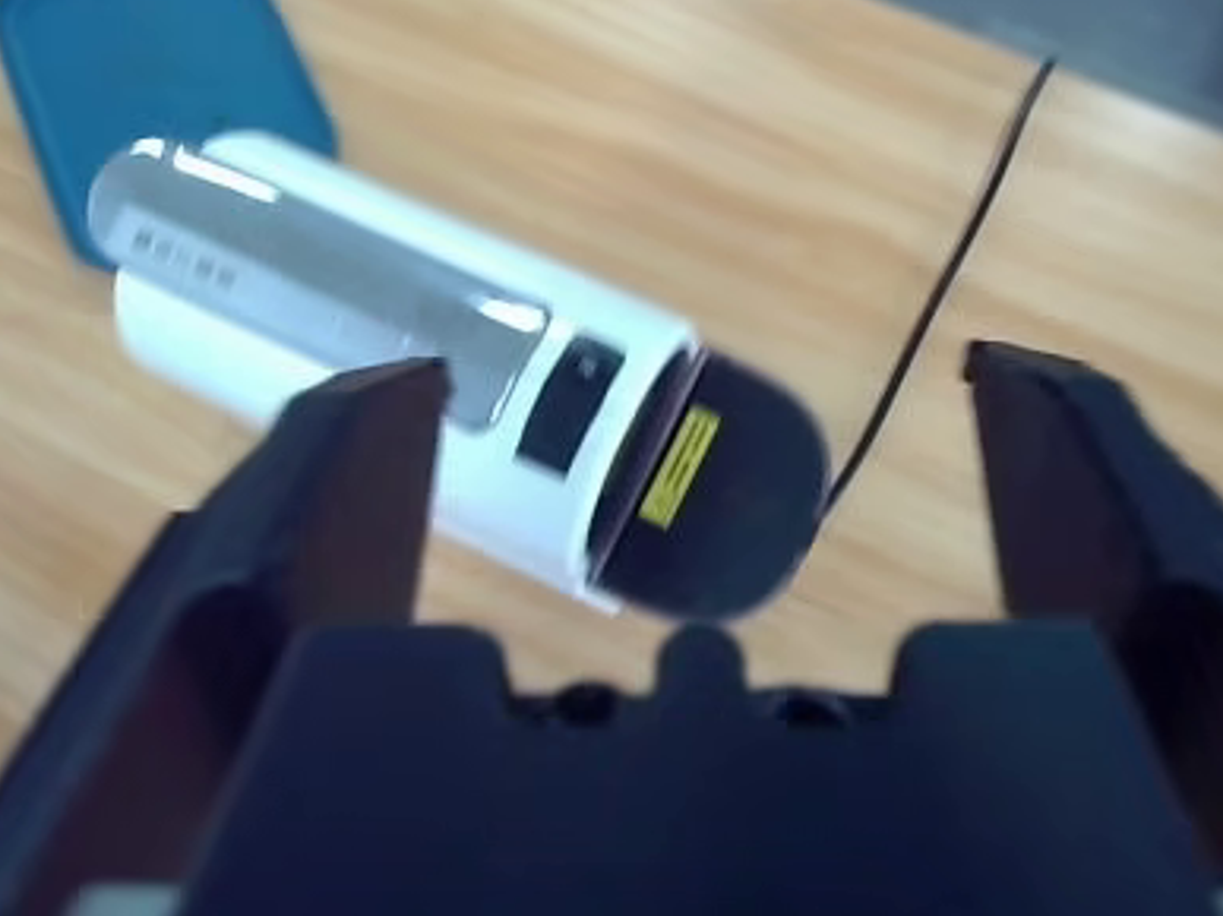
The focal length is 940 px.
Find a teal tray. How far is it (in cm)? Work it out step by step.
Pixel: (153, 36)
Opposite edges: (28, 138), (280, 12)
Apparent span = √((280 - 28)² + (138 - 12)²) = 282 px
Real span ≈ 17.2 cm
Distance from the camera = focal length × real span / apparent span = 940 × 17.2 / 282 = 57.3 cm
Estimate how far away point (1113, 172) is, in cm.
57.4
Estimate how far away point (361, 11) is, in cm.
60.8
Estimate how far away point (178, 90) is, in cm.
59.2
